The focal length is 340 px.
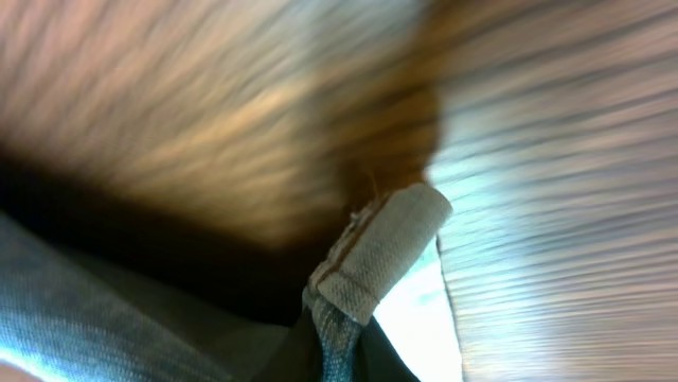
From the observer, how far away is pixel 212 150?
0.117 metres

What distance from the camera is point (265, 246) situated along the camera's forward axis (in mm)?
143

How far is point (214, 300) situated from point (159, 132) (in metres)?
0.100

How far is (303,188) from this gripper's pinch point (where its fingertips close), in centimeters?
4.4

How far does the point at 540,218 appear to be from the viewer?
0.104 m

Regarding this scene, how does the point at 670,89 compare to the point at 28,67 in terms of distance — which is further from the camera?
the point at 28,67

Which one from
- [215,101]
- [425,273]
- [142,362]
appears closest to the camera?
[215,101]

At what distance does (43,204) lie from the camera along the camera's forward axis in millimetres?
161

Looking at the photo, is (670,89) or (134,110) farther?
(134,110)

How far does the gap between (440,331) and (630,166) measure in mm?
95

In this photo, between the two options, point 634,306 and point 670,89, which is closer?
point 670,89

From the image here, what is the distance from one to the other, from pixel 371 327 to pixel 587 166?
7.2 centimetres

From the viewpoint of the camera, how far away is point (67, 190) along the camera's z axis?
0.150 m

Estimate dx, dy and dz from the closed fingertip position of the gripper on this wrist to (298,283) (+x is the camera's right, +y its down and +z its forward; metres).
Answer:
(-0.017, 0.007, 0.059)

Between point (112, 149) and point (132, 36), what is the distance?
0.049m

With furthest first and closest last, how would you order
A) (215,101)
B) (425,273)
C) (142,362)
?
(142,362), (425,273), (215,101)

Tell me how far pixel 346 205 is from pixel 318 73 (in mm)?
46

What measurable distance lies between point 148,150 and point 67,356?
10.4cm

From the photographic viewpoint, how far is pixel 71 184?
14.7cm

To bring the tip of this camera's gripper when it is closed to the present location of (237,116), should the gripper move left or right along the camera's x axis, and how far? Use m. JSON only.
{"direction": "left", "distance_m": 0.030}

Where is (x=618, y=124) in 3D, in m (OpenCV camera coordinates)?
(0.069, -0.016, 0.083)

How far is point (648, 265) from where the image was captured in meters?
0.106

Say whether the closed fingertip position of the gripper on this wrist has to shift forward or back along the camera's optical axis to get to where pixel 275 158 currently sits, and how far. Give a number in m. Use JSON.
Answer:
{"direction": "forward", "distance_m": 0.018}

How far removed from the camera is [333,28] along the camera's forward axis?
84 mm

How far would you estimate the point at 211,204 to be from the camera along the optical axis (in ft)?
0.440

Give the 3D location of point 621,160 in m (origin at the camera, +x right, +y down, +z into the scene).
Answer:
(0.074, -0.008, 0.088)

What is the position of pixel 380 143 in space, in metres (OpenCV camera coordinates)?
(0.013, -0.013, 0.101)
